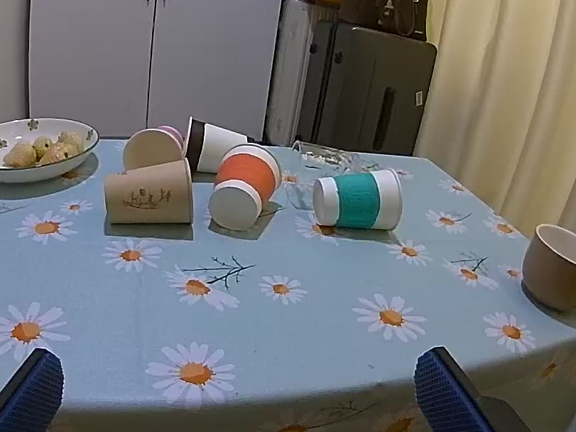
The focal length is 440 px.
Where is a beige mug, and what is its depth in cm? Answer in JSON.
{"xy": [562, 267], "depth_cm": 37.0}
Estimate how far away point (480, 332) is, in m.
0.361
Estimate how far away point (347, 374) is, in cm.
30.5
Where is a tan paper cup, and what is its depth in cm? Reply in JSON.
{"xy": [148, 201], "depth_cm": 42.4}
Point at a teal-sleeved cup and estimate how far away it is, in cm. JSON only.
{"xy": [356, 200], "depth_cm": 47.3}
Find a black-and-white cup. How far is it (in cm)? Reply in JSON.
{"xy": [214, 146], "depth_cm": 55.7}
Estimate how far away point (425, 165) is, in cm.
76.3
